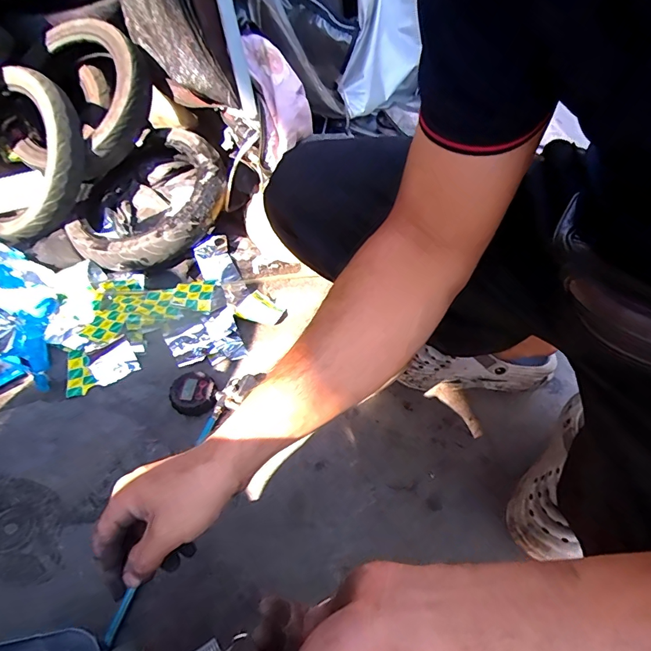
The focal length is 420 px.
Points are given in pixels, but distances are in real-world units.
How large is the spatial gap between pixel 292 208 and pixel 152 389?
422 mm

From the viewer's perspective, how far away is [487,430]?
2.261 ft

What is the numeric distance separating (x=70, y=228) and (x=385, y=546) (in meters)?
0.831

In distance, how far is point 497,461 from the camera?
0.665 m

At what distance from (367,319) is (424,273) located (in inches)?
2.47

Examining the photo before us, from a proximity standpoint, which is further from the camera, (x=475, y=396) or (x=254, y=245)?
(x=254, y=245)

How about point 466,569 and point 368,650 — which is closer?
point 368,650

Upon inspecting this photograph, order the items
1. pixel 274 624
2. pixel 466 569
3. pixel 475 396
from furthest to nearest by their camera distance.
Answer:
pixel 475 396
pixel 274 624
pixel 466 569

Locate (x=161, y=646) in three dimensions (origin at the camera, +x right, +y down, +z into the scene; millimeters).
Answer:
(-189, 370, 483)

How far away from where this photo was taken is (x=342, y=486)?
0.615 m

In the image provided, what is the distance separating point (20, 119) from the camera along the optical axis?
0.944 m

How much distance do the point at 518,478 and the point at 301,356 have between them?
1.575ft

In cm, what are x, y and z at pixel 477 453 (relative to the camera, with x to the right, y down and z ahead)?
(24.2, 20.4, 66.5)

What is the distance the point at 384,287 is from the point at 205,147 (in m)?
0.701

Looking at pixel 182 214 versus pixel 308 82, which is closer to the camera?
pixel 182 214

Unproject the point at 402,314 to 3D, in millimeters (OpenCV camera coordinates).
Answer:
(66, -10, 360)

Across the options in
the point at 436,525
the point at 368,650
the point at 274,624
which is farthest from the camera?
the point at 436,525

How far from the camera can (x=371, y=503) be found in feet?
1.967

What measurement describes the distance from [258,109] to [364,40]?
16.56 inches

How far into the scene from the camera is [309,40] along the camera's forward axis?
3.264ft

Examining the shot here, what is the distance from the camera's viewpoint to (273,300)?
33.18 inches

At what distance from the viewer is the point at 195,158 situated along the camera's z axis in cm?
89.5

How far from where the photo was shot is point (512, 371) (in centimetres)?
68.3
